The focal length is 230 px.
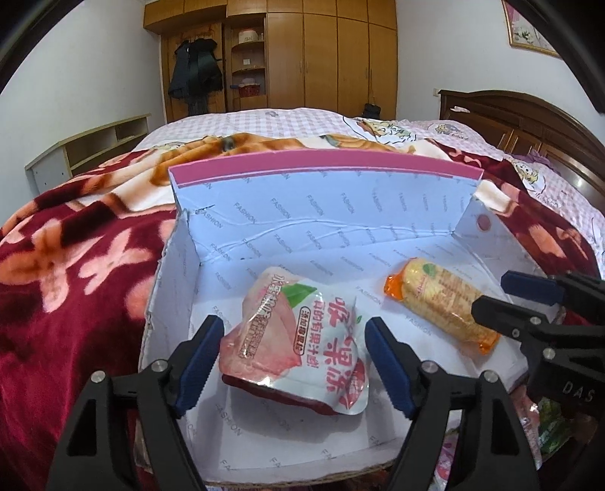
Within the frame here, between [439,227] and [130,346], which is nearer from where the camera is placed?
[130,346]

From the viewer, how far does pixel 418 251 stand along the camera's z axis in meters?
0.198

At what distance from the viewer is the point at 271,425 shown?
0.324 feet

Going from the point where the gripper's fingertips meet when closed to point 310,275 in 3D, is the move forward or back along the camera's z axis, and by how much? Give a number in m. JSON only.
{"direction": "forward", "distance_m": 0.048}

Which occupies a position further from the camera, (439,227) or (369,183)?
(439,227)

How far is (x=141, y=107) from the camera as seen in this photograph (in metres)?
1.756

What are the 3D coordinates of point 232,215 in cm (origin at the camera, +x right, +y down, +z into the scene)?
(-4.3, -3.1, 16.2)

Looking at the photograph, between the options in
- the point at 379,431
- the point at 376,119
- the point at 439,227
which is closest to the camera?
the point at 379,431

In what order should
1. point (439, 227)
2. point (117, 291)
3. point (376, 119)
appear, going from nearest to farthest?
point (117, 291) → point (439, 227) → point (376, 119)

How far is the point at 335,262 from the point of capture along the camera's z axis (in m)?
0.189

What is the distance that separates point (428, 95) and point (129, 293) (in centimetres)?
273.0

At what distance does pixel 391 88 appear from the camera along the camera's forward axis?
2105 mm

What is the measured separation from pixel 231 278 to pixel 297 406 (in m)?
0.109

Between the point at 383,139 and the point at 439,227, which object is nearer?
the point at 439,227

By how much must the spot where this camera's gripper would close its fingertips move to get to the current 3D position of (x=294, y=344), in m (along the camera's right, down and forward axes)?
(0.001, 0.005, -0.029)

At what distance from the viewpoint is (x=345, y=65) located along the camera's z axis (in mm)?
1914

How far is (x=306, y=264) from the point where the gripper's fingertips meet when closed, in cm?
6.5

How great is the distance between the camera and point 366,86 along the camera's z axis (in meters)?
2.095

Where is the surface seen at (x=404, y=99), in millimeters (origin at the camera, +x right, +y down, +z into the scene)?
(1341, -1898, 2055)

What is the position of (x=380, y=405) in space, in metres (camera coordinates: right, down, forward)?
(0.050, 0.083, 0.105)

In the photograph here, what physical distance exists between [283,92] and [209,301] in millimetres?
2698

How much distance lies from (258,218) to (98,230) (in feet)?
0.791

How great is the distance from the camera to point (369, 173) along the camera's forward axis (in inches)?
6.01

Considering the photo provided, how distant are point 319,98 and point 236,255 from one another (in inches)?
107.06

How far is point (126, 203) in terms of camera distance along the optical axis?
277 millimetres

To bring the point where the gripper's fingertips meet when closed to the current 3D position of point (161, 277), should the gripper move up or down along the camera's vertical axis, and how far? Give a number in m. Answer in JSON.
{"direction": "up", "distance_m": 0.024}

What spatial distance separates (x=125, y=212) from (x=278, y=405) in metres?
0.331
